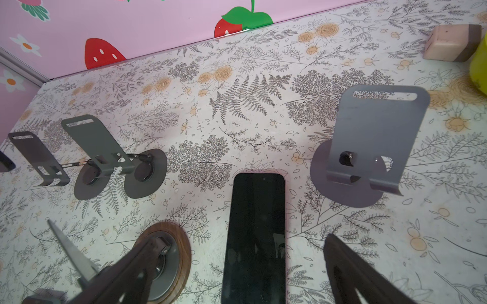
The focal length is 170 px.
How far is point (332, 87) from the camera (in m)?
0.273
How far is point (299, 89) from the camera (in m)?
0.287
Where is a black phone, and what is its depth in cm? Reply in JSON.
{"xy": [254, 270], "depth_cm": 19.4}
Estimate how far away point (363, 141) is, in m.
0.152
